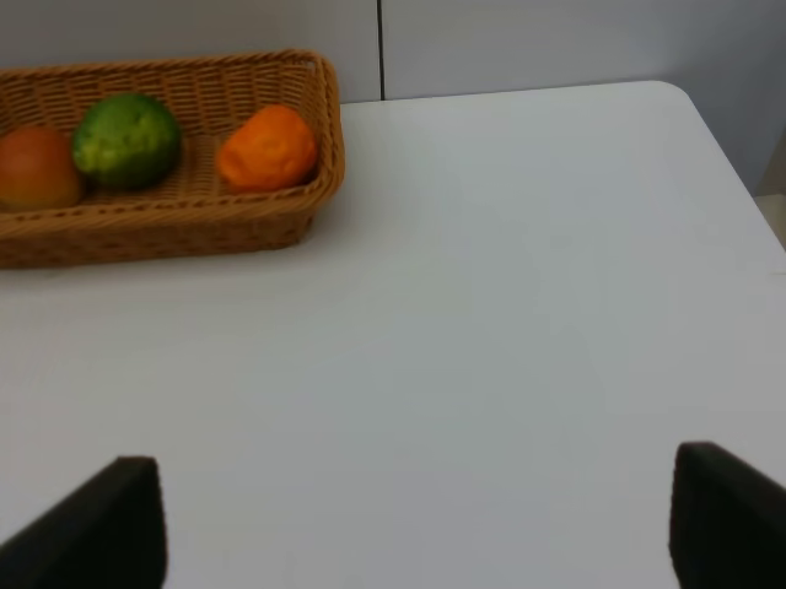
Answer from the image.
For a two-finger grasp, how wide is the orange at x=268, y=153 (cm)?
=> 7.0
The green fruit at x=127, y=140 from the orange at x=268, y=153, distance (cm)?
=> 11.7
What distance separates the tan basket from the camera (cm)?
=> 48.6
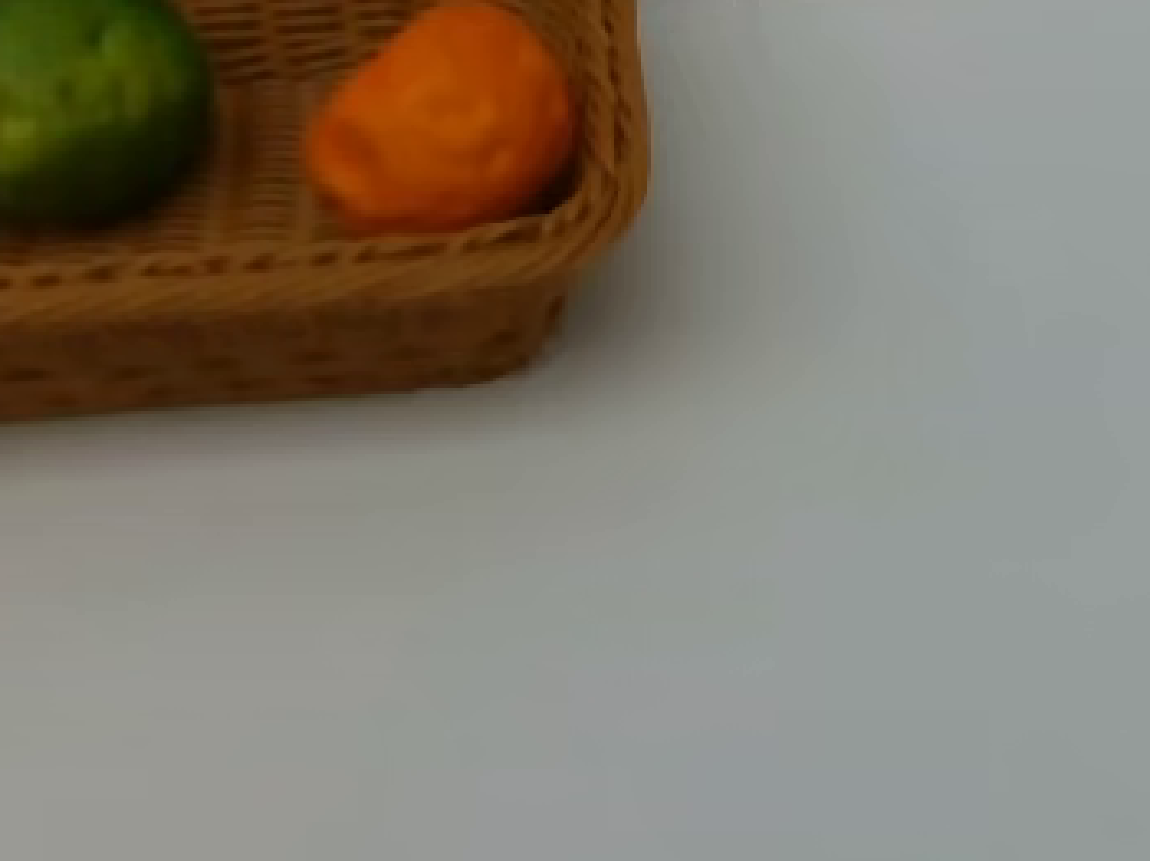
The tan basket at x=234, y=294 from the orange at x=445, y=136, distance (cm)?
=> 7.0
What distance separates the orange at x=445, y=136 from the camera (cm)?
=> 51.4
